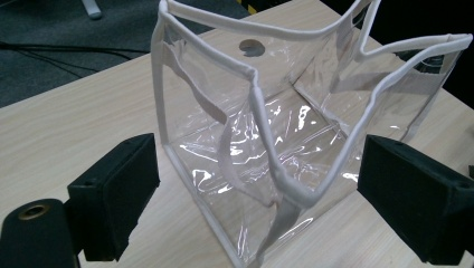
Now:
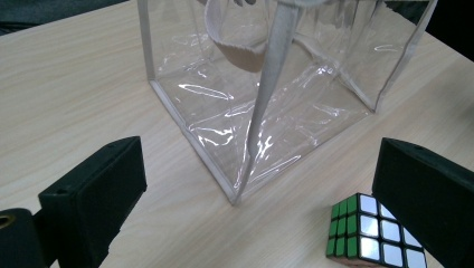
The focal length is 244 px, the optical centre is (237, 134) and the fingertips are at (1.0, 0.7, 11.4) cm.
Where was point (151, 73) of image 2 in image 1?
[164, 139]
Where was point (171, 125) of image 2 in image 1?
[184, 193]
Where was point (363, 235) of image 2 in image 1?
out of view
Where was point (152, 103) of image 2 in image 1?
[166, 168]
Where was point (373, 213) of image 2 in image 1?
out of view
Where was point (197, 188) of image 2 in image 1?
[207, 259]
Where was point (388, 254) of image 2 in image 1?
out of view
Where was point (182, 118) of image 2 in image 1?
[194, 186]
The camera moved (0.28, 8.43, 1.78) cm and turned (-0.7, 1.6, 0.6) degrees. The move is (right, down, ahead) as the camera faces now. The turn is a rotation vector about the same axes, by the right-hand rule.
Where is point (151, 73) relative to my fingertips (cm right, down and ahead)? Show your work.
Same point in image 1: (164, 139)
Lens distortion: small
Without the rotation = (164, 139) rotated by (0.7, -1.6, -0.6) degrees = (157, 137)
Parallax in y = 137 - 73 = 64 px
Pixels from centre = 137 - 134 = 3 px
Depth = (focal length * move down - pixels from centre * move ahead) / parallax = (244 * 8.43 - 3 * 1.78) / 64 = (2056.92 - 5.34) / 64 = 2051.58 / 64 = 32.1 cm
Right of the camera = (x - centre x) * depth / focal length = (151 - 237) * 32.1 / 244 = -11.3 cm
Down from the camera = (y - centre y) * depth / focal length = (73 - 134) * 32.1 / 244 = -8.0 cm
Offset = (right, down, depth) - fingertips = (-11.3, -8.0, 32.1) - (1.0, 0.7, 11.4) = (-12.3, -8.7, 20.7) cm
If I closed now, would that point be between the fingertips? no
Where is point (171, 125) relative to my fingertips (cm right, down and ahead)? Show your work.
Same point in image 1: (184, 193)
Lens distortion: small
Without the rotation = (184, 193) rotated by (0.7, -1.6, -0.6) degrees = (178, 191)
Parallax in y = 191 - 125 = 66 px
Pixels from centre = 191 - 134 = 57 px
Depth = (focal length * move down - pixels from centre * move ahead) / parallax = (244 * 8.43 - 57 * 1.78) / 66 = (2056.92 - 101.46) / 66 = 1955.46 / 66 = 29.6 cm
Right of the camera = (x - centre x) * depth / focal length = (171 - 237) * 29.6 / 244 = -8.0 cm
Down from the camera = (y - centre y) * depth / focal length = (125 - 134) * 29.6 / 244 = -1.1 cm
Offset = (right, down, depth) - fingertips = (-8.0, -1.1, 29.6) - (1.0, 0.7, 11.4) = (-9.0, -1.8, 18.2) cm
If I closed now, would that point be between the fingertips? no
